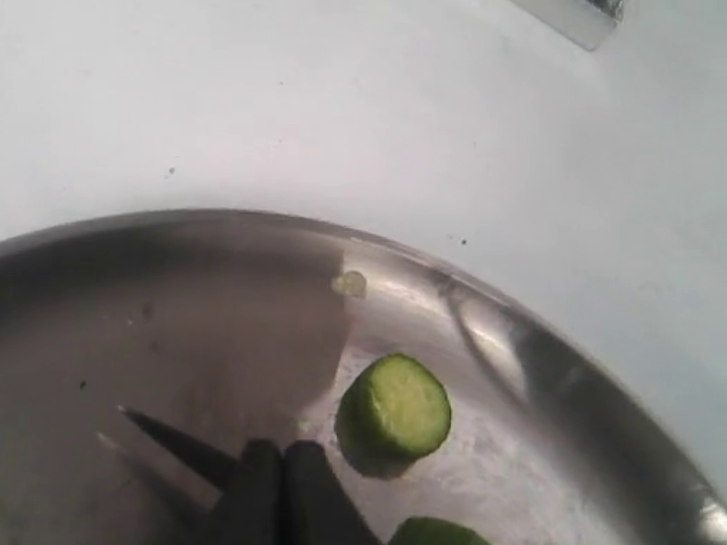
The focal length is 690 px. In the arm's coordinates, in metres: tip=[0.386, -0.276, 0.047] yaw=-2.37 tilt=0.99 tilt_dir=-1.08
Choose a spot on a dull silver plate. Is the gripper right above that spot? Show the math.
Dull silver plate: pixel (2, 513)
Spot straight below the gripper: (242, 521)
Offset right in the picture ≈ -0.044 m
Offset up in the picture ≈ -0.003 m
Picture right, in the arm's axes = (cos(yaw), sin(yaw)) = (cos(-2.37), sin(-2.37)) = (-0.717, -0.697)
Picture up, in the arm's axes = (-sin(yaw), cos(yaw)) = (0.697, -0.717)
Move = offset right × picture right + offset up × picture up = -0.044 × (-0.717, -0.697) + (-0.003) × (0.697, -0.717) = (0.029, 0.033) m
Target = tip + move = (0.386, -0.276) + (0.029, 0.033) = (0.415, -0.243) m
Distance to move = √(0.029² + 0.033²) = 0.044 m
Lined up (within 0.02 m)? 0.044 ≥ 0.02, so no
